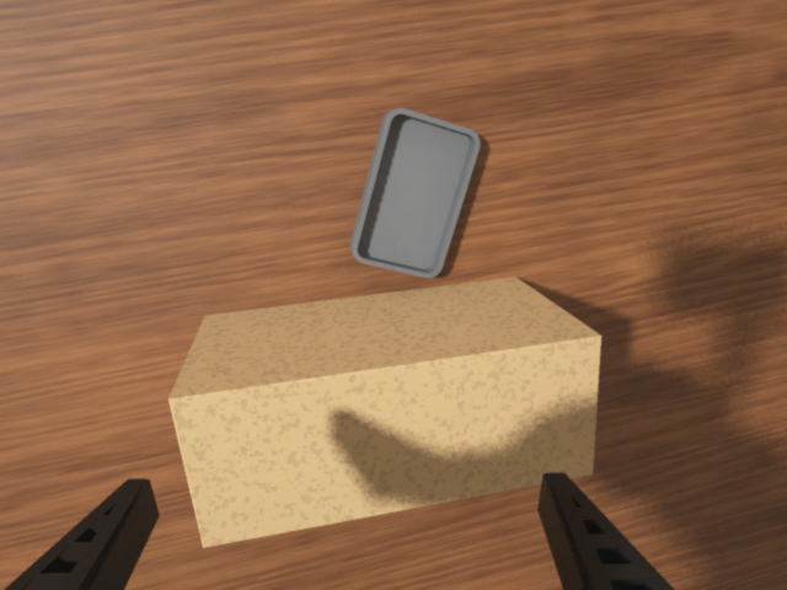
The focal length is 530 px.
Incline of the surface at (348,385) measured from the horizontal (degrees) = 0
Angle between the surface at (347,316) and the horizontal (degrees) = 90
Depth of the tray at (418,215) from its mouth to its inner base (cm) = 0.8
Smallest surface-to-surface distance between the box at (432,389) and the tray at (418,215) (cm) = 0.8
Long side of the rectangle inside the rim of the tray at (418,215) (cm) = 6.7
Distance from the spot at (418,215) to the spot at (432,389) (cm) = 9.6
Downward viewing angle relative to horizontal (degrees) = 69
